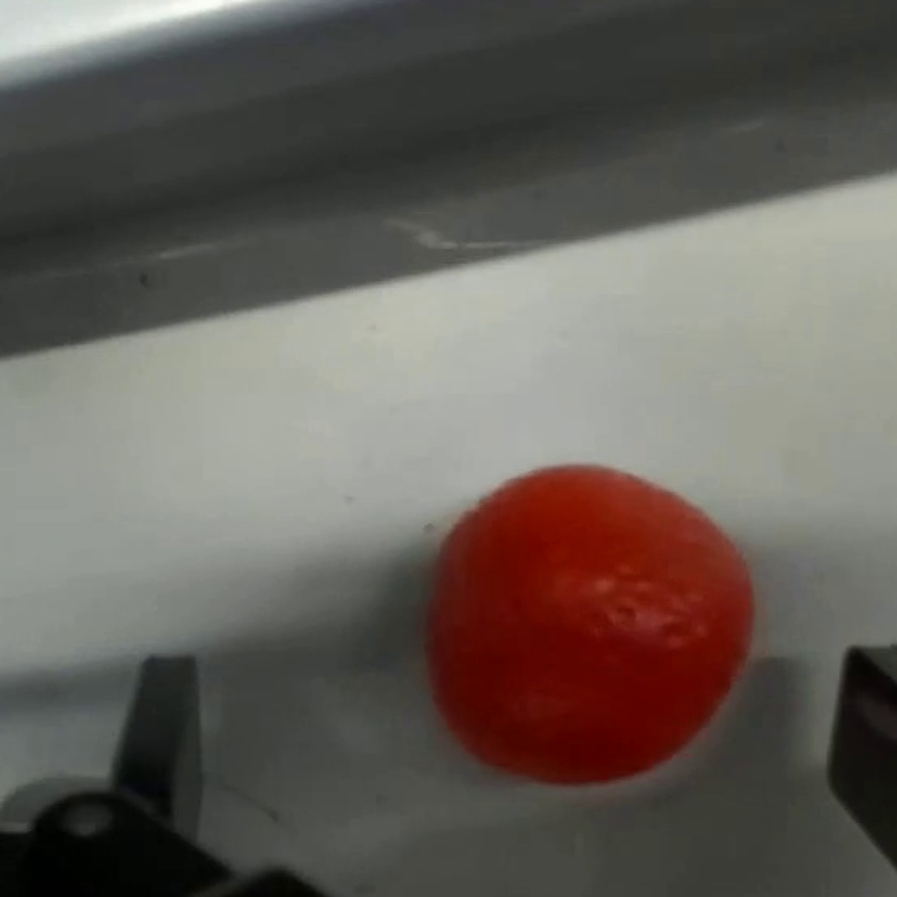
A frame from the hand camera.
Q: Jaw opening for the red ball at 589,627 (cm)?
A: 4.5 centimetres.
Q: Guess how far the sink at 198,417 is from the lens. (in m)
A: 0.179 metres.
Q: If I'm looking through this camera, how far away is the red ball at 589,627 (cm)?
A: 15.6 centimetres.
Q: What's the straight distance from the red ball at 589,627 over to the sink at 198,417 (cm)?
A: 6.6 centimetres.
